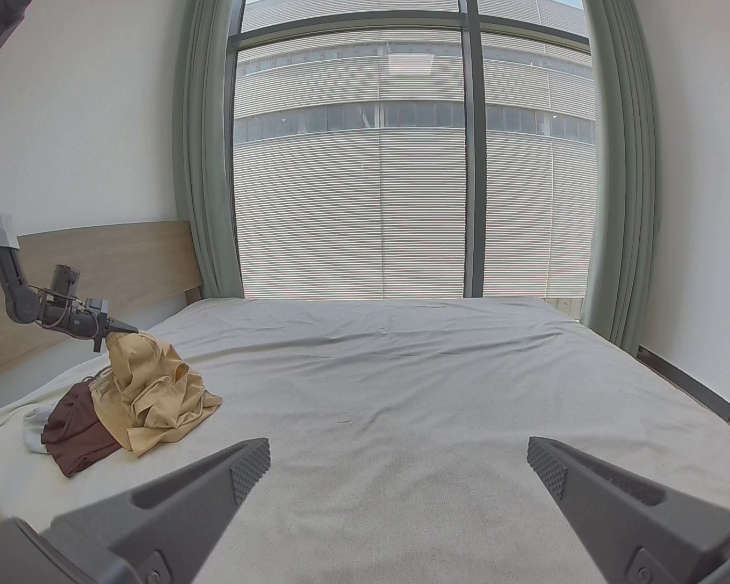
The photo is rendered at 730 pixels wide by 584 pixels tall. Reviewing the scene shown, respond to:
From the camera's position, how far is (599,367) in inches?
24.46

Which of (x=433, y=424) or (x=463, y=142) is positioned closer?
(x=433, y=424)

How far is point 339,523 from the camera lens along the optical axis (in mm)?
320

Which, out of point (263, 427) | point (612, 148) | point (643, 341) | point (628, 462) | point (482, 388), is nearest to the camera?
point (628, 462)

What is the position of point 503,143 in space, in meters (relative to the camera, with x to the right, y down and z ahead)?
(0.729, -0.814, 1.292)

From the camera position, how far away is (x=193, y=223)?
58.51 inches

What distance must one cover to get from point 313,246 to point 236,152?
77.5 centimetres

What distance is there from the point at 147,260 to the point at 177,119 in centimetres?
87.3

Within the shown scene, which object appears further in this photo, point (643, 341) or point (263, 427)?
point (643, 341)

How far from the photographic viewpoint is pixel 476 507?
1.017ft

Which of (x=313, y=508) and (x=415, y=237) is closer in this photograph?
(x=313, y=508)

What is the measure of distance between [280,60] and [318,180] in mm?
836

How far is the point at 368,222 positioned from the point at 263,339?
90.1 cm

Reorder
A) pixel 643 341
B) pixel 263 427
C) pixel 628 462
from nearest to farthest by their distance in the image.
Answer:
pixel 628 462
pixel 263 427
pixel 643 341

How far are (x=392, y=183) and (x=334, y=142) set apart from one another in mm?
412

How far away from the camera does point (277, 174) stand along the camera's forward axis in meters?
1.56

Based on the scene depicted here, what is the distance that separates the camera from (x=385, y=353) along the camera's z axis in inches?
33.04

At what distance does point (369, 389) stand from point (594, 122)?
1.91 meters

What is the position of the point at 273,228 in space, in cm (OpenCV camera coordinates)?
(-54.7, -37.6, 162.1)

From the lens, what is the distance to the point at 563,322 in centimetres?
99.7

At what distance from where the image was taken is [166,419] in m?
0.48

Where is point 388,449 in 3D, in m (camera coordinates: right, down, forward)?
(0.038, 0.281, 0.453)

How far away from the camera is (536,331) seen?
92.2cm
